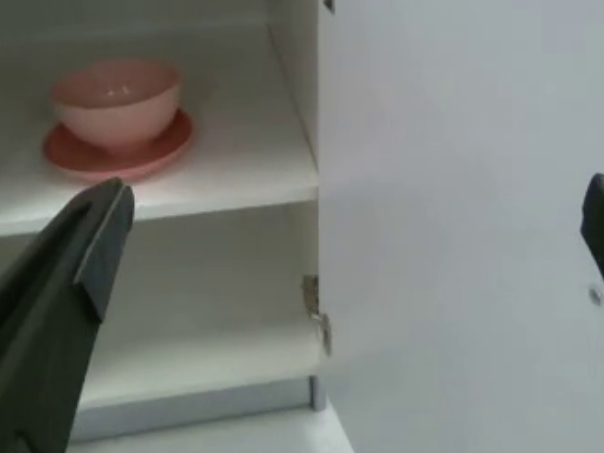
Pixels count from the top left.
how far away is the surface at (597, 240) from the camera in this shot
11.8cm
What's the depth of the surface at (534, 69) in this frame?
26.7cm
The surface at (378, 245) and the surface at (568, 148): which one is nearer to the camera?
The surface at (568, 148)
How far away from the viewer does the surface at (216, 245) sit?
91.3cm
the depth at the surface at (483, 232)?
34.1cm
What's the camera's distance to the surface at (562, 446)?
31.4cm
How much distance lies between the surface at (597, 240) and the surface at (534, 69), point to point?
17.3cm
